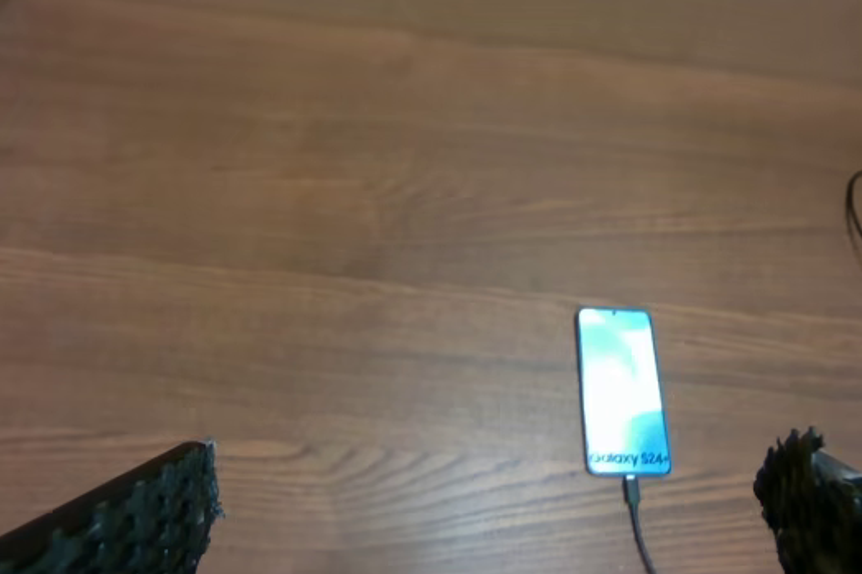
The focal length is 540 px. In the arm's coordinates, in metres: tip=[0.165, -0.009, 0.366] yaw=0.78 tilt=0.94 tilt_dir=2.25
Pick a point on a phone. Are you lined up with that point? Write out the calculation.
Phone: at (622, 395)
Where the gripper would land, going straight down: (413, 539)
Gap right in the picture ≈ 0.185 m
Gap up in the picture ≈ 0.122 m
Picture right, in the arm's axes = (cos(yaw), sin(yaw)) = (cos(0.78), sin(0.78)) = (0.711, 0.703)
Picture up, in the arm's axes = (-sin(yaw), cos(yaw)) = (-0.703, 0.711)
Move = gap right × picture right + gap up × picture up = 0.185 × (0.711, 0.703) + 0.122 × (-0.703, 0.711) = (0.046, 0.217) m
Target = tip + move = (0.165, -0.009) + (0.046, 0.217) = (0.211, 0.208) m
Distance to move = √(0.046² + 0.217²) = 0.222 m
Lined up (within 0.02 m)? 0.222 ≥ 0.02, so no
